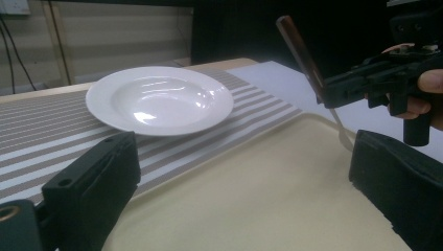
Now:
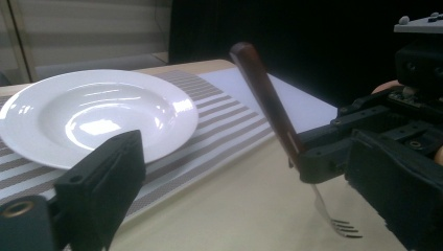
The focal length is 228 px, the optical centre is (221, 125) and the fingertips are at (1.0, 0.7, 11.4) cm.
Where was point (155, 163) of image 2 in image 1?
[201, 136]
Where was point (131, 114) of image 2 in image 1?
[177, 101]
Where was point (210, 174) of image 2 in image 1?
[247, 143]
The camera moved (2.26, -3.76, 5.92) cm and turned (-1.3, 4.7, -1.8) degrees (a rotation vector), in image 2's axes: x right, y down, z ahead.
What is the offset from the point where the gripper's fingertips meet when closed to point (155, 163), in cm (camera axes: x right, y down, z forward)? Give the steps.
In image 1: (201, 136)
Lens distortion: small
Corrected for the turn = (201, 136) rotated by (1.3, -4.7, 1.8) degrees = (182, 130)
Disparity in y = 130 - 163 = -33 px
Pixels from centre = 130 - 125 = 5 px
Depth = (focal length × move down - pixels from centre × move ahead) / disparity = (228 × (-3.76) - 5 × 5.92) / (-33) = (-857.28 - 29.6) / (-33) = -886.88 / (-33) = 26.9 cm
Right of the camera = (x - centre x) × depth / focal length = (155 - 221) × 26.9 / 228 = -7.8 cm
Down from the camera = (y - centre y) × depth / focal length = (163 - 125) × 26.9 / 228 = 4.5 cm
From the fingertips = (right, down, depth) - fingertips = (-7.8, 4.5, 26.9) - (1.0, 0.7, 11.4) = (-8.8, 3.8, 15.5) cm
If I closed now, would that point be between the fingertips? no
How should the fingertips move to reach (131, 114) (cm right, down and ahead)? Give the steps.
In image 1: (177, 101)
Lens distortion: small
Corrected for the turn = (177, 101) rotated by (1.3, -4.7, 1.8) degrees = (158, 94)
Disparity in x = 158 - 131 = 27 px
Pixels from centre = 158 - 221 = -63 px
Depth = (focal length × move right - pixels from centre × move ahead) / disparity = (228 × 2.26 - (-63) × 5.92) / 27 = (515.28 - (-372.96)) / 27 = 888.24 / 27 = 32.9 cm
Right of the camera ≈ -13.2 cm
Down from the camera ≈ -1.6 cm
From the fingertips = (right, down, depth) - fingertips = (-13.2, -1.6, 32.9) - (1.0, 0.7, 11.4) = (-14.2, -2.3, 21.5) cm
If I closed now, would that point be between the fingertips? no
